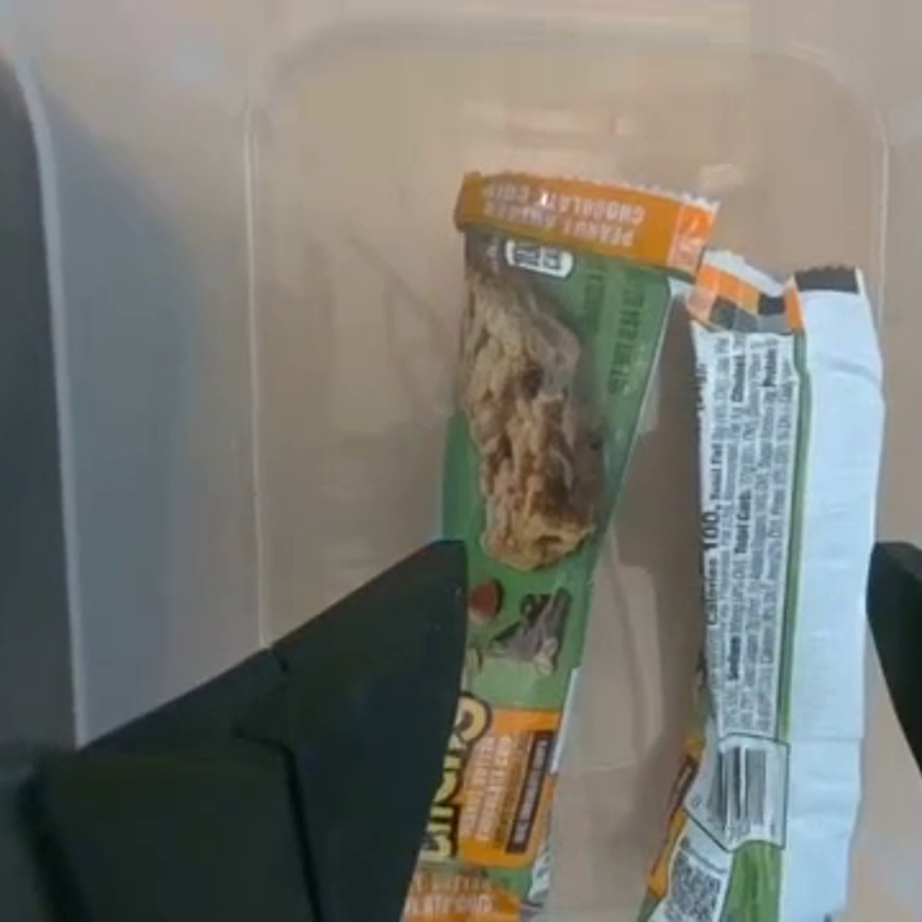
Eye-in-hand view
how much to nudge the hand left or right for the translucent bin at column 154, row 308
left by 3.4 in

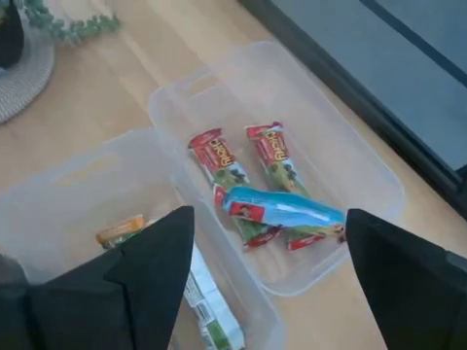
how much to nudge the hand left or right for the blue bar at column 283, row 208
right by 1.0 in

